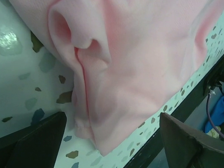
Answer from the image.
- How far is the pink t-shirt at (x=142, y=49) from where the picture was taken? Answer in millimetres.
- 156 millimetres.
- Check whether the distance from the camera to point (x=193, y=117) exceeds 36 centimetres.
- Yes.
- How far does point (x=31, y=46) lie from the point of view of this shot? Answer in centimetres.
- 11.0 centimetres.
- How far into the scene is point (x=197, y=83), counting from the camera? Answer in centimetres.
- 41.6 centimetres.
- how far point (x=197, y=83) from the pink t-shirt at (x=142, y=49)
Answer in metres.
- 0.327 metres.
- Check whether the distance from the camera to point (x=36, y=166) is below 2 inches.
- No.
